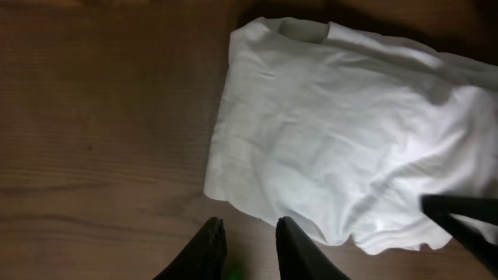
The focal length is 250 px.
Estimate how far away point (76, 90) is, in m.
0.247
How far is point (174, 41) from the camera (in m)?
0.220
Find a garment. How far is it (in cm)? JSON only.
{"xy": [355, 128], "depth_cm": 18.1}
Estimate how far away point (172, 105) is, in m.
0.244
